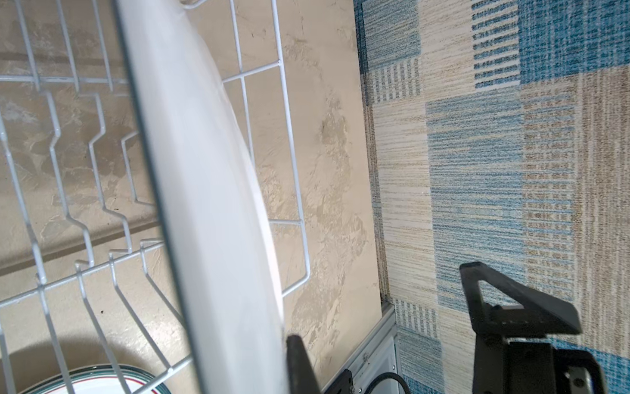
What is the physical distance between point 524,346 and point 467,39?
468 mm

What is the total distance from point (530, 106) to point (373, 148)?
0.277 meters

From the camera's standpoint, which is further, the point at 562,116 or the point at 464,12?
the point at 464,12

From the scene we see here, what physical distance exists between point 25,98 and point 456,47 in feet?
2.000

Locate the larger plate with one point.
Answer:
(203,161)

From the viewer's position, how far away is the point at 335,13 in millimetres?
518

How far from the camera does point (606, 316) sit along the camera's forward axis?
508mm

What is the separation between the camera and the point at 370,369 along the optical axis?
8.6cm

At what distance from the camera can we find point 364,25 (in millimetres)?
626

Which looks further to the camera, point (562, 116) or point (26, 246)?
point (562, 116)

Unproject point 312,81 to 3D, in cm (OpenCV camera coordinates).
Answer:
(-0.8, -17.8, 47.3)

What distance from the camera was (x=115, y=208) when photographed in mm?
253

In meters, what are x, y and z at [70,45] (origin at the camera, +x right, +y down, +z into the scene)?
(-0.211, -0.122, 0.219)

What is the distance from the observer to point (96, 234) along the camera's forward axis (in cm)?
24.1

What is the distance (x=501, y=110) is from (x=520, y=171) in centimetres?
10.0

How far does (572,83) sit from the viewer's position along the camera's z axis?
0.466 m

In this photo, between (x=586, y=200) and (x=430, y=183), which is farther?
(x=430, y=183)

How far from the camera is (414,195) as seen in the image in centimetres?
64.9
